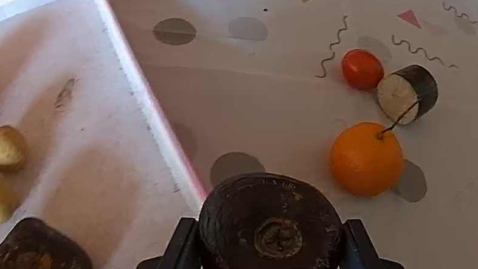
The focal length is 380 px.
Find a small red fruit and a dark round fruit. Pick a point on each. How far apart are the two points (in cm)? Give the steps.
Small red fruit: at (361, 69), depth ≈ 24.8 cm
Dark round fruit: at (270, 234), depth ≈ 10.4 cm
Difference in the image plane ≈ 9.5 cm
Depth difference = 24.8 − 10.4 = 14.4 cm
Total distance = √(difference in the image plane² + depth difference²) = √(9.5² + 14.4²) = 17.3 cm
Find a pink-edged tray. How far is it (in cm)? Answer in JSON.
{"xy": [107, 176], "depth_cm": 18.2}
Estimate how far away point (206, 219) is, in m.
0.107
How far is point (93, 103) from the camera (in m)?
0.205
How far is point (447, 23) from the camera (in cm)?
34.8
